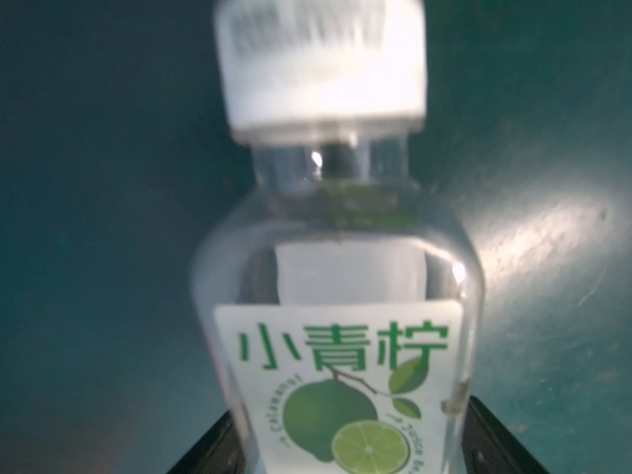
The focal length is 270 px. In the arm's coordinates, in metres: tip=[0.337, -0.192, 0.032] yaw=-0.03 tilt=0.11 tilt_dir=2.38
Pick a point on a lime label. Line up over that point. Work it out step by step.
Lime label: pixel (372, 366)
Where the gripper would land: (353, 361)
Offset right in the image ≈ 0.007 m
Offset up in the image ≈ 0.036 m
Image right, in the arm's axes = (cos(yaw), sin(yaw)) = (cos(-0.03), sin(-0.03)) = (1.000, -0.030)
Image up, in the arm's axes = (-sin(yaw), cos(yaw)) = (0.030, 1.000)
Move = offset right × image right + offset up × image up = 0.007 × (1.000, -0.030) + 0.036 × (0.030, 1.000) = (0.008, 0.036) m
New position = tip + move = (0.337, -0.192) + (0.008, 0.036) = (0.345, -0.156) m
Distance to move = √(0.008² + 0.036²) = 0.037 m
Lined up before the move (within 0.02 m)? 0.037 ≥ 0.02, so no
